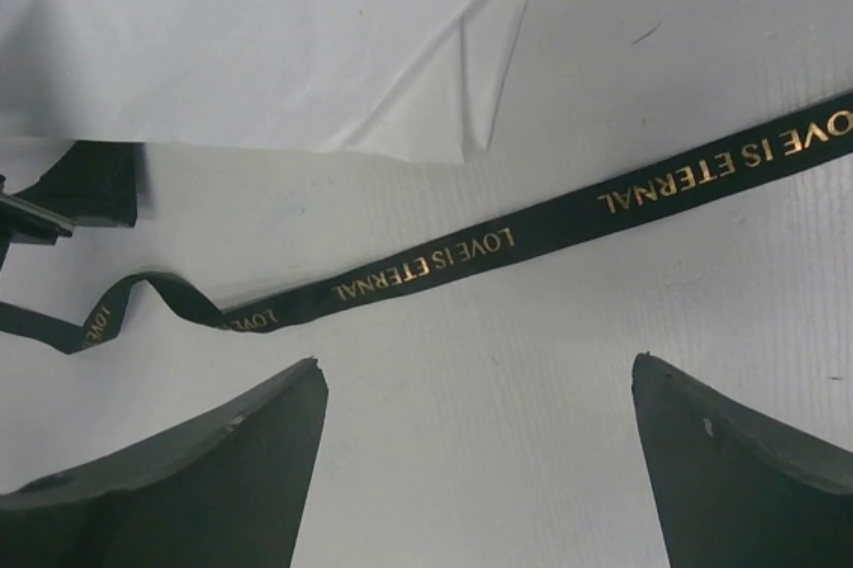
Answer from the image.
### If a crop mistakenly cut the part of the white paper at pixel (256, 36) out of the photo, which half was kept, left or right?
Right.

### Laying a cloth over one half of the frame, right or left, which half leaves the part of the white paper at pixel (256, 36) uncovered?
Right.

